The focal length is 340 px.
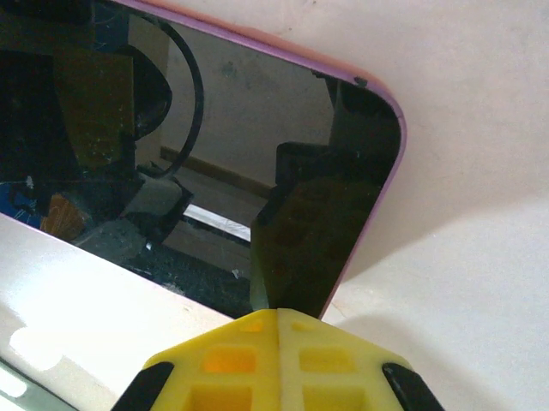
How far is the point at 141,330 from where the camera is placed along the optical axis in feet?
0.416

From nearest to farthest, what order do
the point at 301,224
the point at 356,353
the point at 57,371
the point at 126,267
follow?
the point at 356,353 < the point at 301,224 < the point at 126,267 < the point at 57,371

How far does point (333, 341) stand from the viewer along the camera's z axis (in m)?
0.073

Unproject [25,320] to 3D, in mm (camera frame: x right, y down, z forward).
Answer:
(-104, 48, 140)

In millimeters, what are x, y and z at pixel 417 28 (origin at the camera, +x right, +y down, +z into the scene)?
(31, -38, 72)

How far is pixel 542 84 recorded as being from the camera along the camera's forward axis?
71mm

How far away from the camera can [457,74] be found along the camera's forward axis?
0.073 meters

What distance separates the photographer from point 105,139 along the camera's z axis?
0.096m

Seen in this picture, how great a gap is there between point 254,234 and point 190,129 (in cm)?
3.3

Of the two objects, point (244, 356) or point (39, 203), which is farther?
point (39, 203)

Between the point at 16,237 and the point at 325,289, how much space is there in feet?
0.367

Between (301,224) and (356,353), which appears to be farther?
(301,224)

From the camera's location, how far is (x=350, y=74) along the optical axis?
7.7 cm

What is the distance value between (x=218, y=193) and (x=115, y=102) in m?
0.037

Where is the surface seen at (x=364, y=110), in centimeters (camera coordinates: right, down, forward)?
(2.1, -2.2, 7.8)

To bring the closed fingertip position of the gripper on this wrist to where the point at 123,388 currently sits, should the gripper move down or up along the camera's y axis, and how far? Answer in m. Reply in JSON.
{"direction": "down", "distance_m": 0.045}

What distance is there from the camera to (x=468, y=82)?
0.241 feet

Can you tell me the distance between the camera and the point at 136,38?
83 millimetres

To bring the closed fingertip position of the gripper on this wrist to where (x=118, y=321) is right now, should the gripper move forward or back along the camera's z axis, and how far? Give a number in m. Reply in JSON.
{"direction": "forward", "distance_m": 0.033}

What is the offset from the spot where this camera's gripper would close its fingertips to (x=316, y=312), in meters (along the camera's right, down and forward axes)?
(0.011, -0.002, 0.003)

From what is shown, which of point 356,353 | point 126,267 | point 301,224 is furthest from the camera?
point 126,267

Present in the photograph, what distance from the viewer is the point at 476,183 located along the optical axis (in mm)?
81

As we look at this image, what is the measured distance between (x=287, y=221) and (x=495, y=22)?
0.063 m

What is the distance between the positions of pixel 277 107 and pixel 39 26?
67mm

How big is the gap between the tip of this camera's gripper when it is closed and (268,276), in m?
0.014

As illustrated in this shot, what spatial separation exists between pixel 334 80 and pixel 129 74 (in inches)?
2.07
